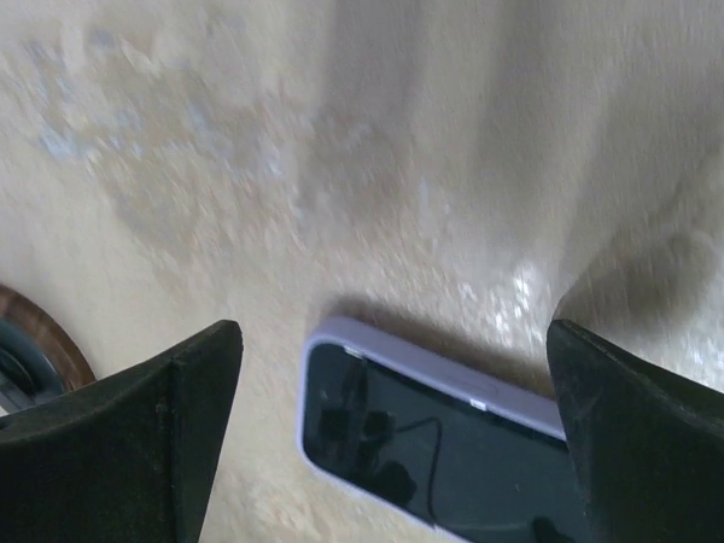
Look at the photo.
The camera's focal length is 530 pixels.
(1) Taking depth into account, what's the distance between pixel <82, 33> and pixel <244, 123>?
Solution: 0.064 m
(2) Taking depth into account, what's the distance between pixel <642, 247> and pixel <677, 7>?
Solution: 0.054 m
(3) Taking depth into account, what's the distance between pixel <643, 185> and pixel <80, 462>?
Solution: 0.125 m
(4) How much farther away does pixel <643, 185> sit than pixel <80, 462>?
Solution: 0.042 m
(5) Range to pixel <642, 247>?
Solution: 0.126 m
